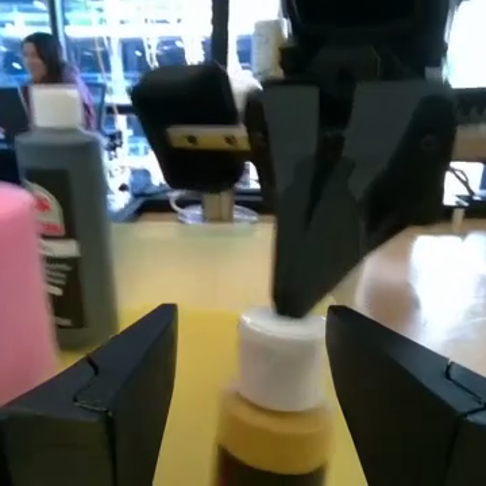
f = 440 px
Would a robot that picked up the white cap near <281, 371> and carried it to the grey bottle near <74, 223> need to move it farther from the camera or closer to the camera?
farther

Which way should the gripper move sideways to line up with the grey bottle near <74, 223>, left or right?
left

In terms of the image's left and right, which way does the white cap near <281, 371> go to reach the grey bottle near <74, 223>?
left

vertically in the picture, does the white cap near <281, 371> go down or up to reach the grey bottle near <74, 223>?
up

